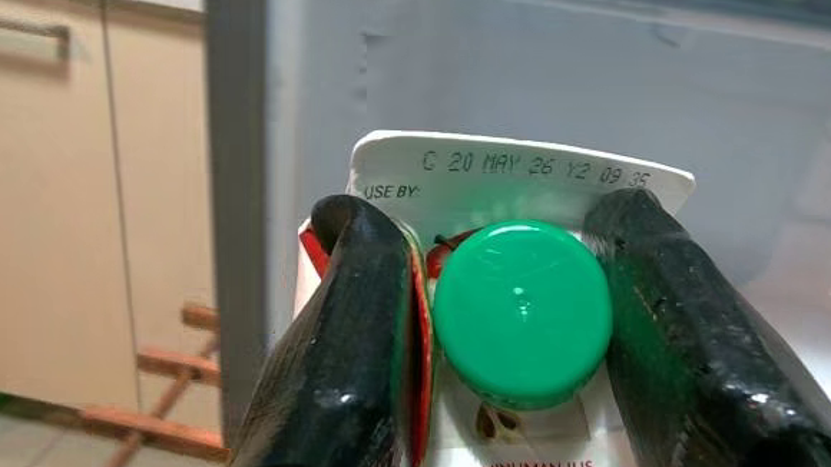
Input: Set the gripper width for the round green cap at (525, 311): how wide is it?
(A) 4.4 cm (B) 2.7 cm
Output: (B)
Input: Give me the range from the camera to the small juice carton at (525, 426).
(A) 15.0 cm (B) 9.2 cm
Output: (B)
